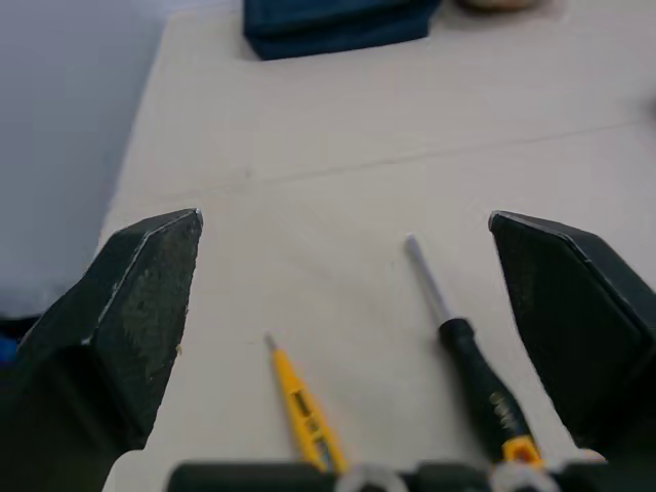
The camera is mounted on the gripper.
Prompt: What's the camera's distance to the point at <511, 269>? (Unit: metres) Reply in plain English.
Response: The z-distance from the camera to the point at <511, 269> is 0.09 meters.

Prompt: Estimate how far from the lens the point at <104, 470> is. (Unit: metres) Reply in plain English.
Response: The point at <104, 470> sits 0.06 meters from the camera.

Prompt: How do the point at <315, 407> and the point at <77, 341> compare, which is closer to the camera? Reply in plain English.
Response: Checking the point at <315, 407> against the point at <77, 341>, the one with less depth is the point at <77, 341>.

